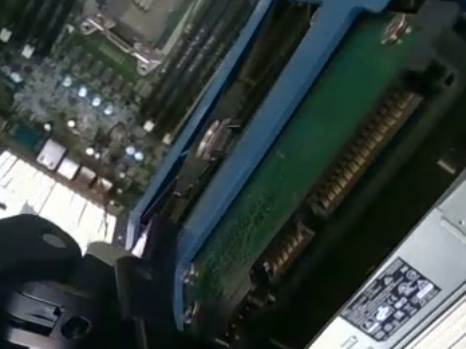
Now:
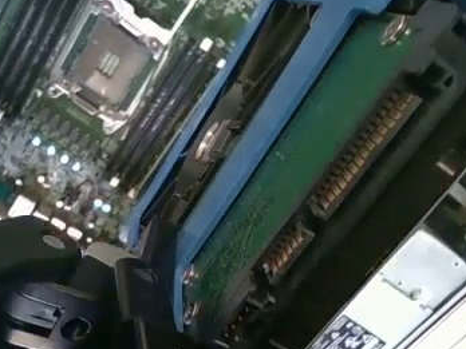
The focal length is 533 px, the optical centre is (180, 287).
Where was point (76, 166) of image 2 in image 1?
[108, 110]
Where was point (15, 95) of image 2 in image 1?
[46, 30]
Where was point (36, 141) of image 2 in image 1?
[67, 82]
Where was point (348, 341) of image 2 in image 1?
[402, 287]
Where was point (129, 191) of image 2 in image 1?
[163, 137]
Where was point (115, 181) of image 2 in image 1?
[150, 125]
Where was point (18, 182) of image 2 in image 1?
[46, 127]
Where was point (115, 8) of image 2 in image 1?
out of view
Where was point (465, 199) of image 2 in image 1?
out of view
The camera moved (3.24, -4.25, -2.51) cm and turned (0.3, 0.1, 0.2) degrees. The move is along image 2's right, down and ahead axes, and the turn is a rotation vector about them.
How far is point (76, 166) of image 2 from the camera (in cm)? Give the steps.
Same point in image 1: (108, 110)
Lens distortion: small
With the camera's turn undone = (108, 110) rotated by (-0.3, -0.1, -0.2) degrees = (107, 113)
Shift in y = 113 − 166 = -53 px
Pixels from centre = 113 − 287 = -174 px
Depth = (focal length × move down − pixels from centre × move ahead) ÷ shift = (533 × (-4.25) − (-174) × (-2.51)) ÷ (-53) = (-2265.25 − 436.74) ÷ (-53) = -2701.99 ÷ (-53) = 51.0 cm
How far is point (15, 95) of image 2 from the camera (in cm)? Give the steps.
Same point in image 1: (46, 30)
Lens distortion: small
With the camera's turn undone = (46, 30) rotated by (-0.3, -0.1, -0.2) degrees = (44, 34)
Shift in y = 34 − 95 = -61 px
Pixels from centre = 34 − 287 = -253 px
Depth = (focal length × move down − pixels from centre × move ahead) ÷ shift = (533 × (-4.25) − (-253) × (-2.51)) ÷ (-61) = (-2265.25 − 635.03) ÷ (-61) = -2900.28 ÷ (-61) = 47.5 cm
